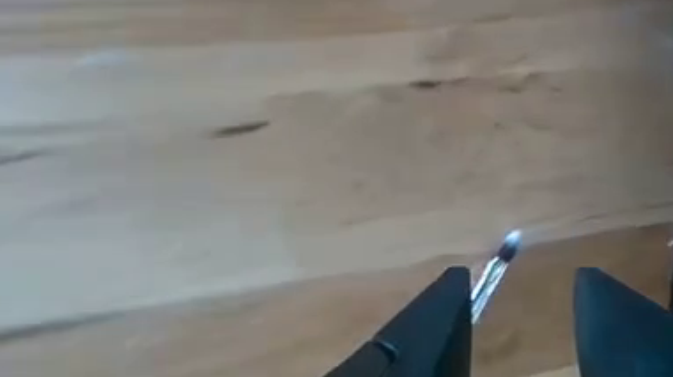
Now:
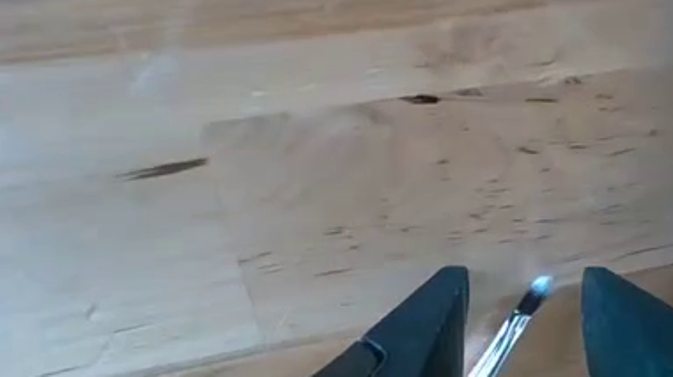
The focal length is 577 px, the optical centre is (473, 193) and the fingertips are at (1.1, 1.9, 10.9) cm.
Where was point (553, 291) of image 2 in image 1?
[525, 245]
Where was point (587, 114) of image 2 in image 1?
[545, 102]
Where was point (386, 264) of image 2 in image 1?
[398, 216]
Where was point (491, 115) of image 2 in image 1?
[475, 100]
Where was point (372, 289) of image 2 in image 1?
[386, 235]
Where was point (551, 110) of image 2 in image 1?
[519, 98]
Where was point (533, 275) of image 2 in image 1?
[509, 230]
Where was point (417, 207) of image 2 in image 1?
[421, 170]
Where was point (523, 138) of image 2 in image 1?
[499, 119]
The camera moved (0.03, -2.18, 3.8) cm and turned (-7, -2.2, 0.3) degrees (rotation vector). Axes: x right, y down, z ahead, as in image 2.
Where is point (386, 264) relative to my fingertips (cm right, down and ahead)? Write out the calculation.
Match in image 1: (398, 216)
Lens distortion: small
With the camera's turn undone = (398, 216) rotated by (7, 2.2, -0.3) degrees = (420, 146)
Disparity in y = 146 - 264 = -118 px
Pixels from centre = 146 - 193 = -47 px
Depth = (focal length * move down - pixels from centre * move ahead) / disparity = (577 * (-2.18) - (-47) * 3.8) / (-118) = (-1257.86 - (-178.6)) / (-118) = -1079.26 / (-118) = 9.1 cm
Right of the camera = (x - centre x) * depth / focal length = (386 - 473) * 9.1 / 577 = -1.4 cm
Down from the camera = (y - centre y) * depth / focal length = (264 - 193) * 9.1 / 577 = 1.1 cm
Offset = (right, down, depth) - fingertips = (-1.4, 1.1, 9.1) - (1.1, 1.9, 10.9) = (-2.5, -0.8, -1.8) cm
Is that point where the fingertips would close? maybe
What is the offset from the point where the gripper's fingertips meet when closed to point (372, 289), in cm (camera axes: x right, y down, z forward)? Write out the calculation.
Match in image 1: (386, 235)
Lens distortion: small
With the camera's turn undone = (386, 235) rotated by (7, 2.2, -0.3) degrees = (409, 165)
Disparity in y = 165 - 289 = -124 px
Pixels from centre = 165 - 193 = -28 px
Depth = (focal length * move down - pixels from centre * move ahead) / disparity = (577 * (-2.18) - (-28) * 3.8) / (-124) = (-1257.86 - (-106.4)) / (-124) = -1151.46 / (-124) = 9.3 cm
Right of the camera = (x - centre x) * depth / focal length = (372 - 473) * 9.3 / 577 = -1.6 cm
Down from the camera = (y - centre y) * depth / focal length = (289 - 193) * 9.3 / 577 = 1.5 cm
Offset = (right, down, depth) - fingertips = (-1.6, 1.5, 9.3) - (1.1, 1.9, 10.9) = (-2.7, -0.4, -1.6) cm
Is that point where the fingertips would close? maybe
